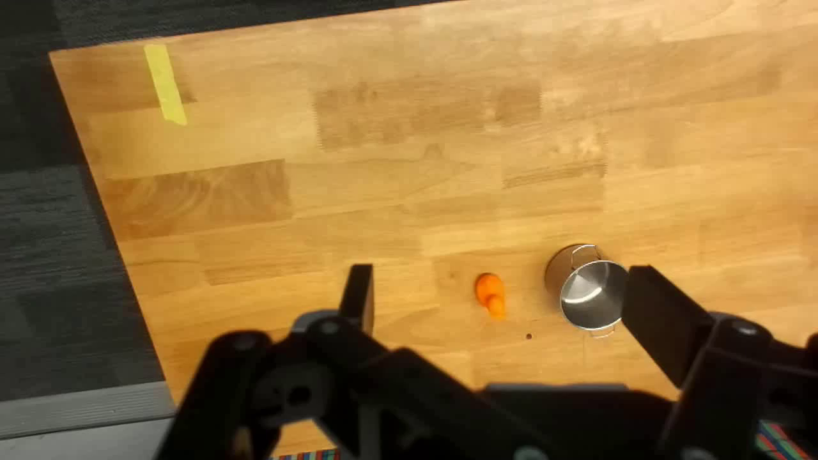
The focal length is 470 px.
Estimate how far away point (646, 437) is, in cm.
8.3
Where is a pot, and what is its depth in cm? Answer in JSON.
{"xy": [556, 275], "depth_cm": 61.7}
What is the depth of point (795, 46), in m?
0.55
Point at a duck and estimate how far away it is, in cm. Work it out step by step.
Position in the image: (491, 293)
Edge pixels: (487, 273), (492, 317)
Size in the image = sqrt((492 - 487)^2 + (317 - 273)^2) = 44 px
Real size ≈ 5.8 cm
Distance = focal length * real size / size in the image = 470 * 5.8 / 44 = 62.0 cm
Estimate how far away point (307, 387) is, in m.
0.11
